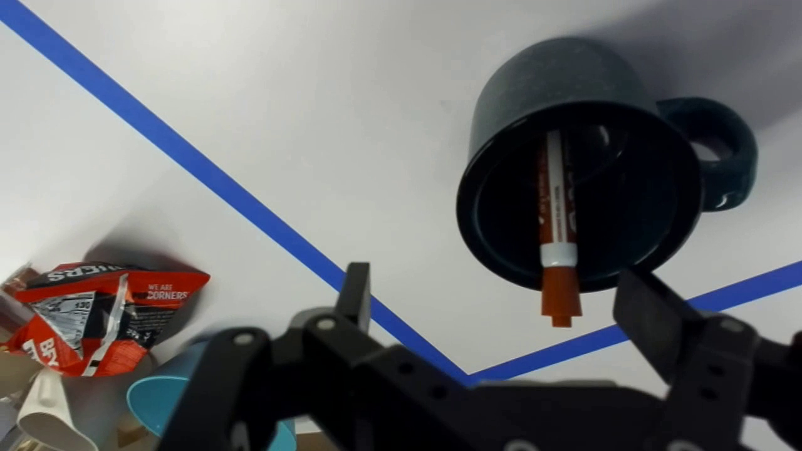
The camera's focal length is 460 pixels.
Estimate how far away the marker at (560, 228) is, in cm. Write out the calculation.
Physical span ≈ 1.7 cm
Edges: (538, 229), (574, 228)
Apparent span = √((574 − 538)² + (229 − 228)²) = 36 px
Distance = focal length × physical span ÷ apparent span = 460 × 1.7 ÷ 36 = 21.7 cm
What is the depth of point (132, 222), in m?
0.393
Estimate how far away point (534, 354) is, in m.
0.419
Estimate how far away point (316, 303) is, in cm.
42.4
